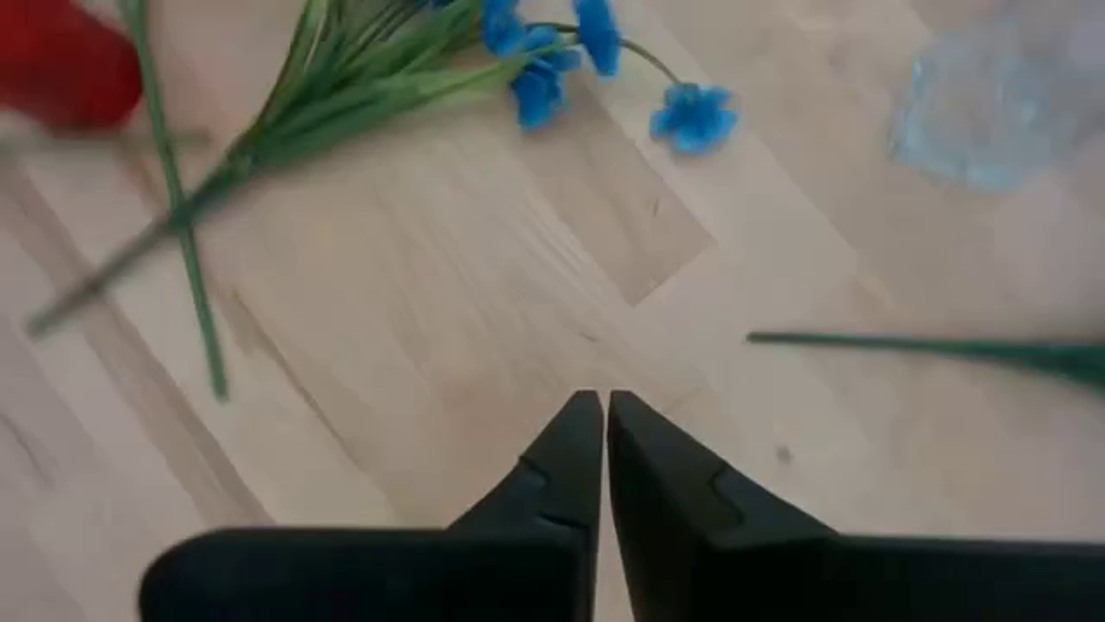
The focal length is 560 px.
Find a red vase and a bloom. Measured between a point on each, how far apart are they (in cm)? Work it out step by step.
Red vase: at (71, 76), depth: about 23.8 cm
Bloom: at (693, 120), depth: about 24.9 cm
Gap in the image plane: about 27.2 cm
Depth gap = 24.9 - 23.8 = 1.1 cm
Distance = sqrt(gap in the image plane^2 + depth gap^2) = sqrt(27.2^2 + 1.1^2) = 27.2 cm
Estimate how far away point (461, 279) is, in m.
0.255
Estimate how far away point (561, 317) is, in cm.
25.3
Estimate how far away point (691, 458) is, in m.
0.075
